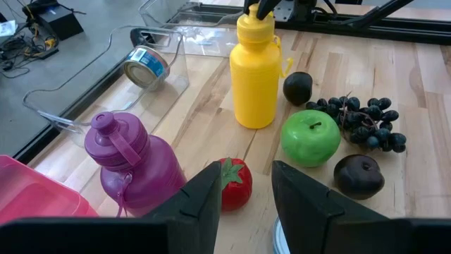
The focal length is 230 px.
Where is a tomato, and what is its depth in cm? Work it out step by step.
Position in the image: (232, 184)
Edge pixels: (235, 158), (237, 208)
Span in pixels = sqrt((237 - 235)**2 + (208 - 158)**2) = 50 px
Real span ~ 6.2 cm
Depth = focal length * real span / span in pixels = 230 * 6.2 / 50 = 28.5 cm
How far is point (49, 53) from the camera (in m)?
2.48
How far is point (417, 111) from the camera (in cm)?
39.3
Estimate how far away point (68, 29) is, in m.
2.69
